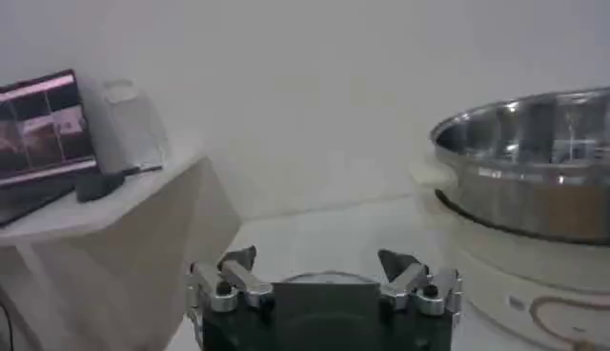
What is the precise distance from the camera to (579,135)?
44.9 centimetres

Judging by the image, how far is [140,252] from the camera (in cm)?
94.2

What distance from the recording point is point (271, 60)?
698 millimetres

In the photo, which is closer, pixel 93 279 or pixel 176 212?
pixel 176 212

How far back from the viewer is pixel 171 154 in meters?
0.80

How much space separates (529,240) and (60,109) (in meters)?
0.97

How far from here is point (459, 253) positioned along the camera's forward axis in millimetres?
405

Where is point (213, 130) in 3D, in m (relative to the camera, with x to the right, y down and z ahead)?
(-0.221, -0.112, 0.774)

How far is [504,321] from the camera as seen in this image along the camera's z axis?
1.198 ft

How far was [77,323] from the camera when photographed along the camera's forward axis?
1.10 m

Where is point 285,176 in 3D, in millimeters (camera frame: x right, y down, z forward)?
(-44, 3, 789)

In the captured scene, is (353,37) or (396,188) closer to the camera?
(353,37)

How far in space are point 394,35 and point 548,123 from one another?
0.33 meters

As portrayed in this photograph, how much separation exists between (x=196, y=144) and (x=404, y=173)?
0.52m

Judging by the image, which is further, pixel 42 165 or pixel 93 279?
pixel 93 279

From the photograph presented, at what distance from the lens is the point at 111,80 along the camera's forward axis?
30.08 inches

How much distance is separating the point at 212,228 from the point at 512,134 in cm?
72.8
